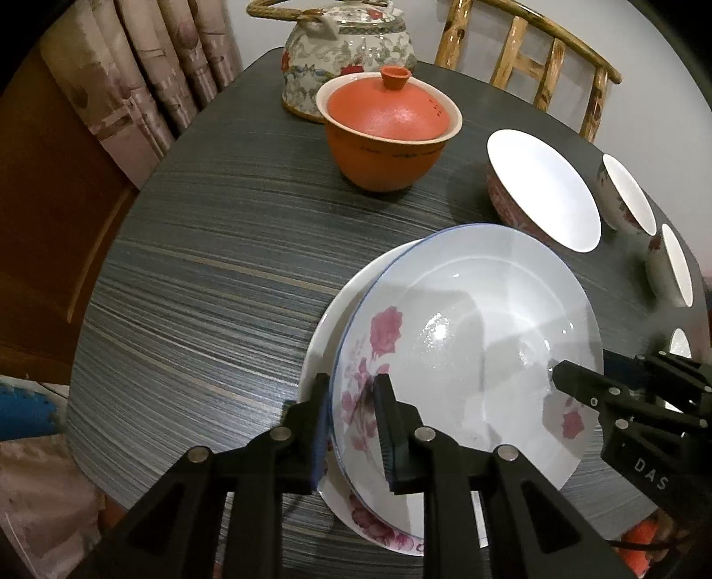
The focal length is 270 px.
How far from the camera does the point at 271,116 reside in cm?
21.1

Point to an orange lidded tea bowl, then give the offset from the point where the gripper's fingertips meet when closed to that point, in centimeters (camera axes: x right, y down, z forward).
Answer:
(387,134), offset (1.9, -12.4, -1.0)

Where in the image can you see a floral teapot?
(347, 49)

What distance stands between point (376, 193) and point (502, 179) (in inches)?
3.55

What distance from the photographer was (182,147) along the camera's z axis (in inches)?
7.76

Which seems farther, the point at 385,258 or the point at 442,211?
the point at 442,211

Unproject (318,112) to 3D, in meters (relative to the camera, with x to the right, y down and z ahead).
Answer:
(-0.029, -0.170, 0.196)

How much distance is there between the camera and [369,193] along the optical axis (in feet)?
0.610

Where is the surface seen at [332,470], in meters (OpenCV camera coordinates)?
(-0.008, 0.074, 0.107)

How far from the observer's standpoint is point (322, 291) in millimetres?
163

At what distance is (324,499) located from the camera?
10.4 centimetres

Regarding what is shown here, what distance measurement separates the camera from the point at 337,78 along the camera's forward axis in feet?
0.438

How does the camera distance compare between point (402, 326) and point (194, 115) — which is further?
point (194, 115)

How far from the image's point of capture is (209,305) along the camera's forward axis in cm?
15.7

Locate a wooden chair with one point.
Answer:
(534,54)

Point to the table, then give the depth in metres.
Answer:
(214, 276), 0.162 metres

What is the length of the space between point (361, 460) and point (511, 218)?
0.169 m

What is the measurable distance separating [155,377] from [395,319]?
0.155m

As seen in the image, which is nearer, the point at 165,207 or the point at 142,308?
the point at 142,308

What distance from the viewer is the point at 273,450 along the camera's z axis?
68 mm

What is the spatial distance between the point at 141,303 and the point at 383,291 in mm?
168
